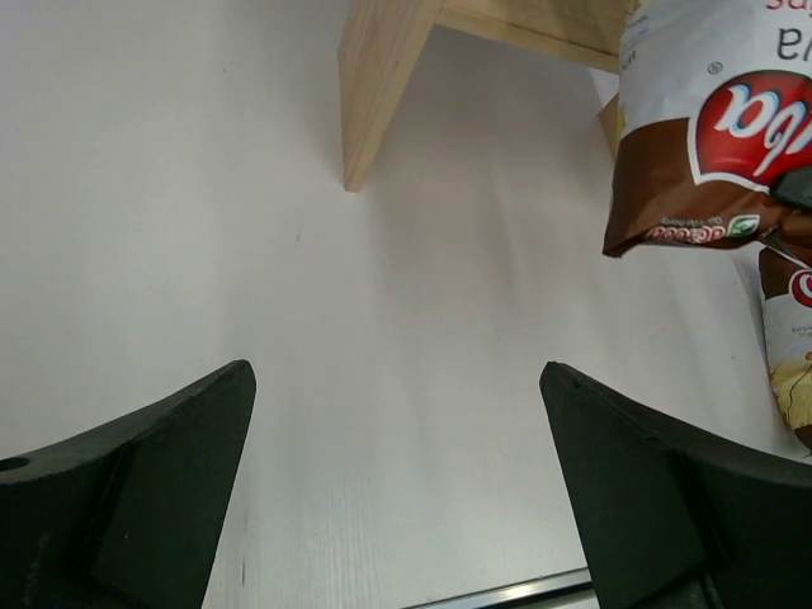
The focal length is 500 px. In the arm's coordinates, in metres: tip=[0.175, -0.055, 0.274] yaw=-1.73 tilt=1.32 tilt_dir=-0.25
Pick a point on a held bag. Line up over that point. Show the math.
Held bag: pixel (712, 141)
Spot straight below the gripper: (286, 472)
Error right in the picture ≈ 0.146 m
Error up in the picture ≈ 0.125 m
Picture right, in the arm's axes = (cos(yaw), sin(yaw)) = (cos(-1.73), sin(-1.73)) = (-0.159, -0.987)
Picture up, in the arm's axes = (-sin(yaw), cos(yaw)) = (0.987, -0.159)
Move = error right * picture right + error up * picture up = 0.146 * (-0.159, -0.987) + 0.125 * (0.987, -0.159) = (0.100, -0.164) m
Target = tip + move = (0.175, -0.055) + (0.100, -0.164) = (0.275, -0.219) m
Distance to move = sqrt(0.100^2 + (-0.164)^2) = 0.192 m
Lined up before moving (within 0.02 m)? 0.192 >= 0.02, so no
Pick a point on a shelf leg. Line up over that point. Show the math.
Shelf leg: pixel (381, 76)
Spot straight below the gripper: (286, 472)
Error right in the picture ≈ 0.027 m
Error up in the picture ≈ 0.301 m
Picture right, in the arm's axes = (cos(yaw), sin(yaw)) = (cos(-1.73), sin(-1.73)) = (-0.159, -0.987)
Picture up, in the arm's axes = (-sin(yaw), cos(yaw)) = (0.987, -0.159)
Move = error right * picture right + error up * picture up = 0.027 * (-0.159, -0.987) + 0.301 * (0.987, -0.159) = (0.293, -0.075) m
Target = tip + move = (0.175, -0.055) + (0.293, -0.075) = (0.468, -0.130) m
Distance to move = sqrt(0.293^2 + (-0.075)^2) = 0.302 m
Lined up before moving (within 0.02 m)? 0.302 >= 0.02, so no
